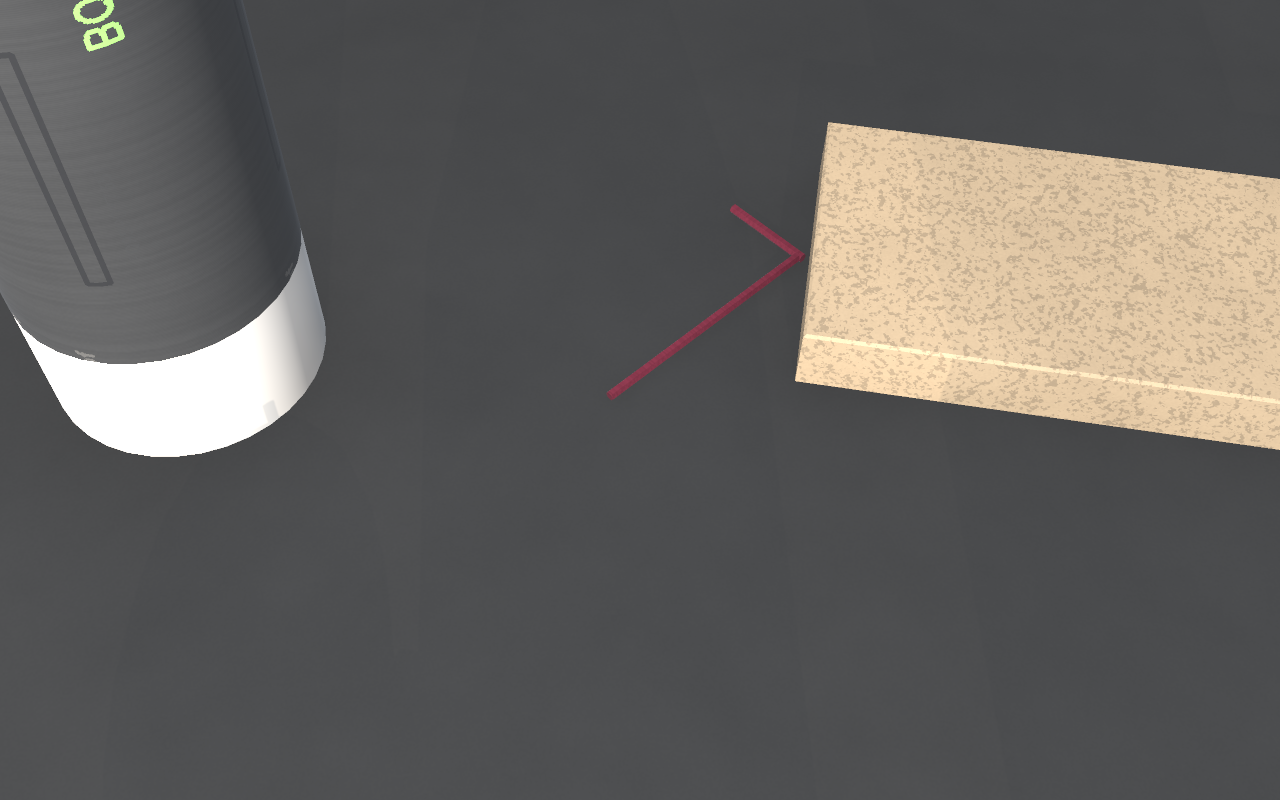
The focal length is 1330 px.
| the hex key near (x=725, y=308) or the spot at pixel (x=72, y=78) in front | spot at pixel (x=72, y=78) |
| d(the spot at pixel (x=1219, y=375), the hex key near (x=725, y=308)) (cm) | 13.7 |
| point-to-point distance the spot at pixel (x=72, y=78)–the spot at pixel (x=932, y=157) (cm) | 24.8 |
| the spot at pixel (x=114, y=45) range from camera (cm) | 25.9 |
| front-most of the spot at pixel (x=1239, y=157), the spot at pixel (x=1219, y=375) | spot at pixel (x=1219, y=375) |
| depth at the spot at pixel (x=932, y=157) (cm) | 40.6 |
